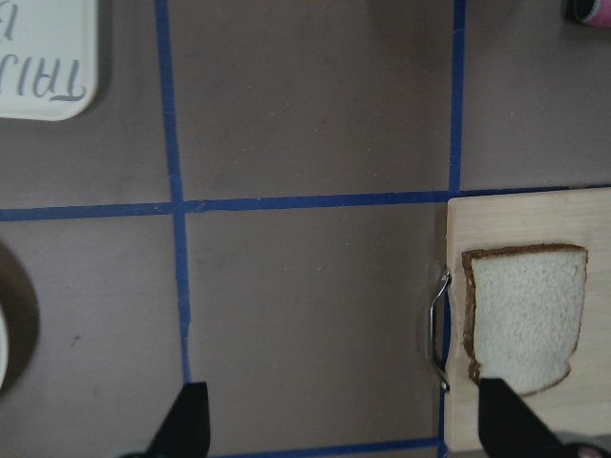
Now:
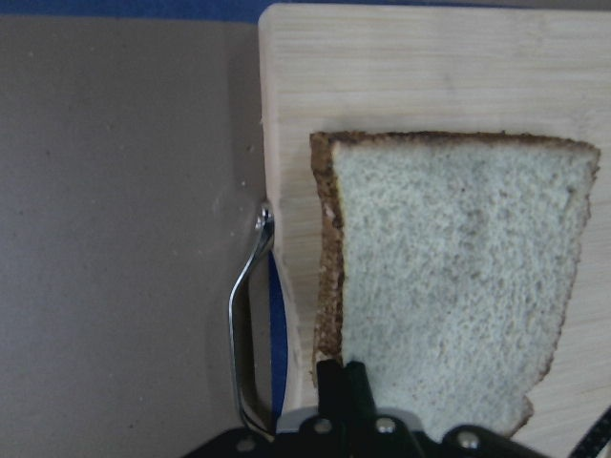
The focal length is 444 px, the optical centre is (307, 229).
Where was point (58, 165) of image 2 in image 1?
[373, 255]
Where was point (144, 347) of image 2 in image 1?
[394, 327]
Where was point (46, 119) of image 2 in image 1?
[371, 239]
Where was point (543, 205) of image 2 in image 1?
[563, 274]
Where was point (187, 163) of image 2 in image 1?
[417, 254]
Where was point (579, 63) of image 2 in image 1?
[585, 213]
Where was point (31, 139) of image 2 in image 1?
[365, 246]
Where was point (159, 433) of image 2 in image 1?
[395, 365]
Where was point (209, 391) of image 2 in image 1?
[417, 348]
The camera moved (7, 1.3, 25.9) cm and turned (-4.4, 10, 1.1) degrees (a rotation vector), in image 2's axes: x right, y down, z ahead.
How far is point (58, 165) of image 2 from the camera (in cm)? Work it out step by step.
In image 1: (373, 255)
Lens distortion: small
With the camera's turn undone = (373, 255) rotated by (4.4, -10, -1.1) degrees = (295, 220)
Parallax in x = 295 − 58 = 237 px
Pixels from centre = 295 − 307 = -12 px
Depth = (focal length × move right − pixels from centre × move ahead) ÷ parallax = (444 × 7 − (-12) × 25.9) ÷ 237 = (3108 − (-310.8)) ÷ 237 = 3418.8 ÷ 237 = 14.4 cm
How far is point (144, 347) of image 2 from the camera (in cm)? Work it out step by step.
In image 1: (394, 327)
Lens distortion: small
With the camera's turn undone = (394, 327) rotated by (4.4, -10, -1.1) degrees = (316, 289)
Parallax in x = 316 − 144 = 172 px
Pixels from centre = 316 − 307 = 9 px
Depth = (focal length × move right − pixels from centre × move ahead) ÷ parallax = (444 × 7 − 9 × 25.9) ÷ 172 = (3108 − 233.1) ÷ 172 = 2874.9 ÷ 172 = 16.7 cm
